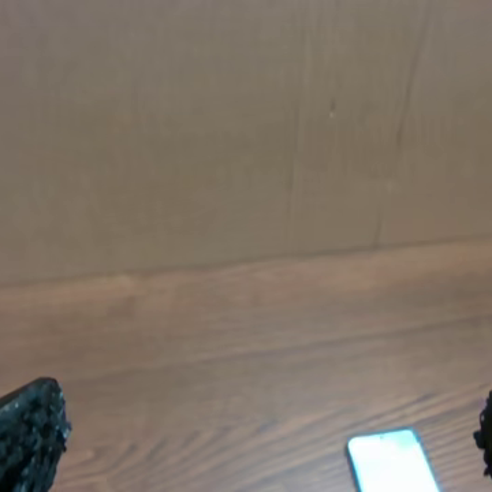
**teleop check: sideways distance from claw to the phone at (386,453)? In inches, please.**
4.1 inches to the right

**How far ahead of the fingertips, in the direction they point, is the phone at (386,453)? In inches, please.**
9.4 inches

